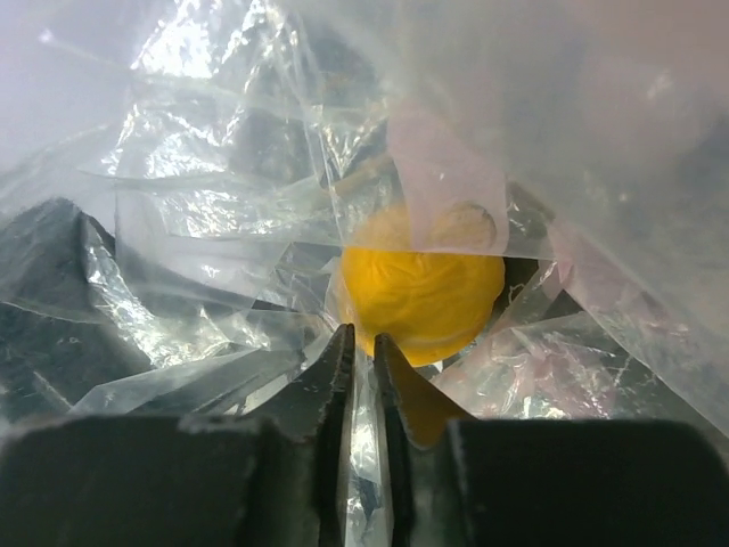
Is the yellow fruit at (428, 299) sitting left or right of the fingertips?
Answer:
Right.
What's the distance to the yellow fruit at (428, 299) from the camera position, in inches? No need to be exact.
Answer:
5 inches.
